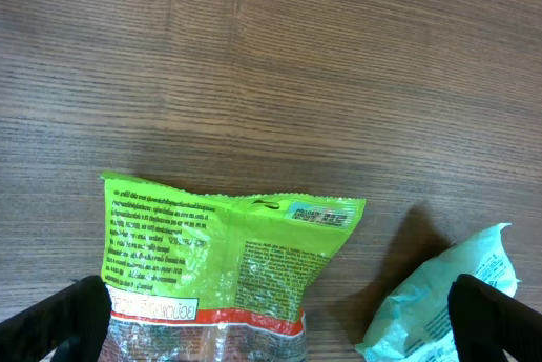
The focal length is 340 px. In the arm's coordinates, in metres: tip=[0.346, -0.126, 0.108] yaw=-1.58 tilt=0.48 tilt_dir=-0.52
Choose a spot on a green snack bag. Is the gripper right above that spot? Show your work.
Green snack bag: pixel (215, 258)
Spot straight below the gripper: (237, 229)
Error right in the image ~ -0.012 m
Error up in the image ~ -0.015 m
Image right, in the arm's axes = (cos(yaw), sin(yaw)) = (cos(-1.58), sin(-1.58)) = (-0.009, -1.000)
Image up, in the arm's axes = (-sin(yaw), cos(yaw)) = (1.000, -0.009)
Move = error right * image right + error up * image up = -0.012 * (-0.009, -1.000) + (-0.015) * (1.000, -0.009) = (-0.015, 0.012) m
New position = tip + move = (0.346, -0.126) + (-0.015, 0.012) = (0.331, -0.114) m
Length of the move = sqrt((-0.015)**2 + 0.012**2) = 0.019 m
Lined up (within 0.02 m)? 0.019 < 0.02, so yes
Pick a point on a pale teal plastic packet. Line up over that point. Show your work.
Pale teal plastic packet: pixel (410, 335)
Spot straight below the gripper: (237, 229)
Error right in the image ~ 0.108 m
Error up in the image ~ -0.072 m
Image right, in the arm's axes = (cos(yaw), sin(yaw)) = (cos(-1.58), sin(-1.58)) = (-0.009, -1.000)
Image up, in the arm's axes = (-sin(yaw), cos(yaw)) = (1.000, -0.009)
Move = error right * image right + error up * image up = 0.108 * (-0.009, -1.000) + (-0.072) * (1.000, -0.009) = (-0.073, -0.107) m
New position = tip + move = (0.346, -0.126) + (-0.073, -0.107) = (0.273, -0.233) m
Length of the move = sqrt((-0.073)**2 + (-0.107)**2) = 0.130 m
Already lined up (within 0.02 m)? 0.130 >= 0.02, so no
